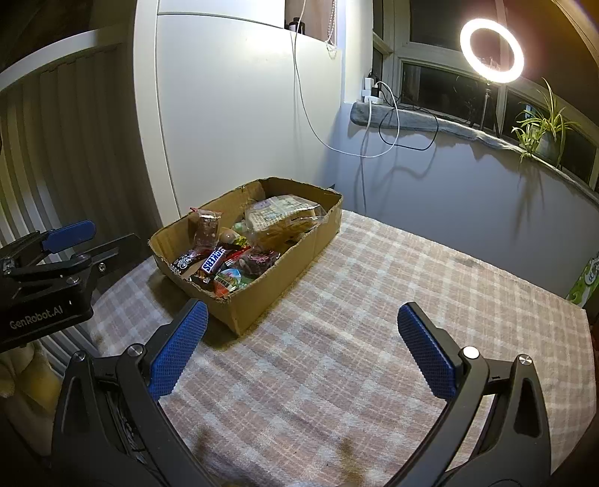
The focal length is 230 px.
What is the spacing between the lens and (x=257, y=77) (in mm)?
385

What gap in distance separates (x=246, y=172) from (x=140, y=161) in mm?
239

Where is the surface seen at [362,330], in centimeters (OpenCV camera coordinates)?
(6.7, 10.2, 22.9)

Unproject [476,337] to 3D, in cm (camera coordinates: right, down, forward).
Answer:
(21.6, 12.3, 20.3)

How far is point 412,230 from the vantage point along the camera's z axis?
76.6 cm

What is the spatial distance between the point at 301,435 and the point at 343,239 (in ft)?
0.933

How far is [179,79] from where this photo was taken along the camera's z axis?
261 mm

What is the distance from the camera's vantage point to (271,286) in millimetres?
231

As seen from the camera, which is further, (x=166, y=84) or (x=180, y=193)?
(x=180, y=193)

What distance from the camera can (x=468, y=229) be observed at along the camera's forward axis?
2.071 ft

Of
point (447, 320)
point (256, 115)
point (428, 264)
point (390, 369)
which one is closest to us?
point (390, 369)

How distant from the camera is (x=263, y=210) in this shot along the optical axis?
332 millimetres

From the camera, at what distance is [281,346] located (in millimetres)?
213

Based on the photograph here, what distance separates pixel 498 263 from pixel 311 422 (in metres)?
0.833

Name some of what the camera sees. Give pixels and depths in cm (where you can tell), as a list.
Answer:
- checked tablecloth [356,337]: 22.2 cm
- potted plant [543,132]
- lit ring light [491,50]
- window sill [430,123]
- white wall panel [244,123]: 41.4 cm

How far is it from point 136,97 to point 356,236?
39.9 centimetres

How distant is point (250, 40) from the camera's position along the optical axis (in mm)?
323

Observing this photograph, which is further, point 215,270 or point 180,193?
point 180,193
